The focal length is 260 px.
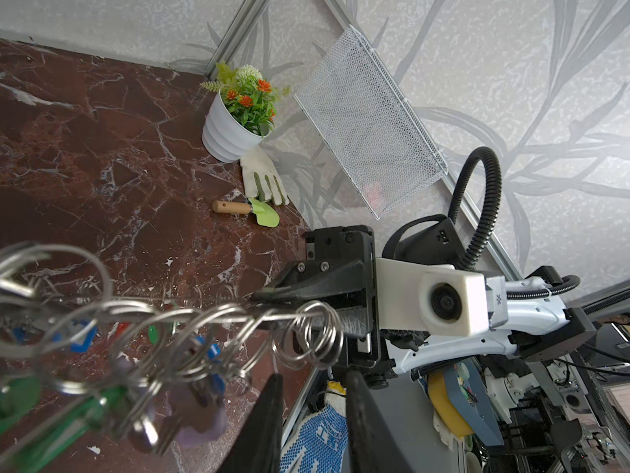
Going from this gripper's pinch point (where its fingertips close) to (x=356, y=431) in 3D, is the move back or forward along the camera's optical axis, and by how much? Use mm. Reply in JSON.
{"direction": "back", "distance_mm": 25}

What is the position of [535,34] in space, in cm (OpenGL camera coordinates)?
(42.8, 36.6, -51.1)

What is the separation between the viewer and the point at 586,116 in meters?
0.520

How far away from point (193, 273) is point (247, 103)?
12.94 inches

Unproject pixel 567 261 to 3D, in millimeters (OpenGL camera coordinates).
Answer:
(581, -53, -608)

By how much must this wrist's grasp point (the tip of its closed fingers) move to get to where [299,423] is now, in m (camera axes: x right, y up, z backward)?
(-0.027, -0.251, -0.367)

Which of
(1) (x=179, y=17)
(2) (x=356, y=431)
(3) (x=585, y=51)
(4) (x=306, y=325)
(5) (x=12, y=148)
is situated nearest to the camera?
(2) (x=356, y=431)

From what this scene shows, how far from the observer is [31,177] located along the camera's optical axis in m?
0.345

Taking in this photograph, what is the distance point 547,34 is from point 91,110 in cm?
84.1

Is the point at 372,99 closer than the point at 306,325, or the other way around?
the point at 306,325

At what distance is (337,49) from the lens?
1.881 ft

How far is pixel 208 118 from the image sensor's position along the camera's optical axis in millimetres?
572

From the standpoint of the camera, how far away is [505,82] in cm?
55.1

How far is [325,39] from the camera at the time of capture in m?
0.659

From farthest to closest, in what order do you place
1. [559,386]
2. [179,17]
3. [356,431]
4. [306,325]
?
[559,386] → [179,17] → [306,325] → [356,431]

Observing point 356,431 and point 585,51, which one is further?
point 585,51

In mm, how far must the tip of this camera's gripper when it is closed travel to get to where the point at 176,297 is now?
380

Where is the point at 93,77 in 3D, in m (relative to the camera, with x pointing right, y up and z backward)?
(-0.401, 0.268, -0.479)

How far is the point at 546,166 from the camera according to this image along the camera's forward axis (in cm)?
56.8

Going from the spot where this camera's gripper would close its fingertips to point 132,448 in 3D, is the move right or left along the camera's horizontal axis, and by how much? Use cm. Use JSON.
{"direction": "left", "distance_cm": 20.3}

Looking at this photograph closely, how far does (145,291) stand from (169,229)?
0.109 metres

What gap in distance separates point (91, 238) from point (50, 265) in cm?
5.4

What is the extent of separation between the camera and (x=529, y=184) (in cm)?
59.1

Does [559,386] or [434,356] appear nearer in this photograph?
[434,356]

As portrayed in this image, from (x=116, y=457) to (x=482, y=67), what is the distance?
0.839m

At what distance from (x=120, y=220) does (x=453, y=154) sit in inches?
26.85

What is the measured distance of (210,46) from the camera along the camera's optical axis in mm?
720
